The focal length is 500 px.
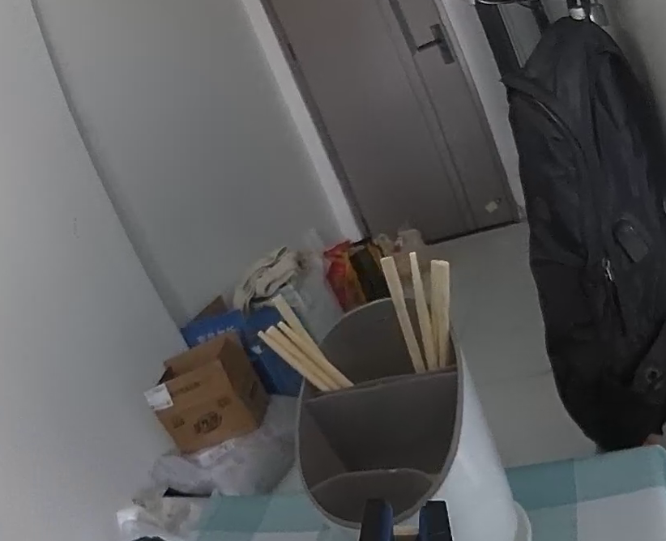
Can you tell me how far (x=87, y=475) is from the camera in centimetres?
107.6

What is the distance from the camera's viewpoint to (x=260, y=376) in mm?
1453

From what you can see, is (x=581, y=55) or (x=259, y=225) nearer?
(x=581, y=55)

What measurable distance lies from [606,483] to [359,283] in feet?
5.898

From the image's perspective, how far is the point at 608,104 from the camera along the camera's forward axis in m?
0.376

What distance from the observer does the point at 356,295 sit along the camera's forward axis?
83.87 inches

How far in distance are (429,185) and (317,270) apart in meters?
1.070

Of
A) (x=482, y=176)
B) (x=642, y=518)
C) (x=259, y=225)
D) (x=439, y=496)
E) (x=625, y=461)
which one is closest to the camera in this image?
(x=439, y=496)

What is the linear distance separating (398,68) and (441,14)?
0.363 metres

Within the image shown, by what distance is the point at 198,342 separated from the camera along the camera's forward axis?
1514 millimetres

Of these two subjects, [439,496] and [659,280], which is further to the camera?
[659,280]

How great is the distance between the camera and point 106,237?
1.368 m

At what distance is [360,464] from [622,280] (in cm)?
28.5

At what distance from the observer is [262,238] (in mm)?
2108

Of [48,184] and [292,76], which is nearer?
[48,184]

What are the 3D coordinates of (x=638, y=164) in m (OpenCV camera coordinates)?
(0.259, -0.106, 0.375)

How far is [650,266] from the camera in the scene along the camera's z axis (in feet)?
1.269

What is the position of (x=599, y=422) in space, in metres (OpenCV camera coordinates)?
(0.289, 0.157, 0.471)

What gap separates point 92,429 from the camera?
1.139 metres

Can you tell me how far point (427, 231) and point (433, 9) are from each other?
1.202m

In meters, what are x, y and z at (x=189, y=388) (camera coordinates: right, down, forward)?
(-0.372, 0.286, 1.224)

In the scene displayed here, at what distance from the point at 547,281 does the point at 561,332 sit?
6.0 centimetres

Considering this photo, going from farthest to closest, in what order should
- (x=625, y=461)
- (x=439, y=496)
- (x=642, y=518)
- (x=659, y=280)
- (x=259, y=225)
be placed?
1. (x=259, y=225)
2. (x=659, y=280)
3. (x=625, y=461)
4. (x=642, y=518)
5. (x=439, y=496)
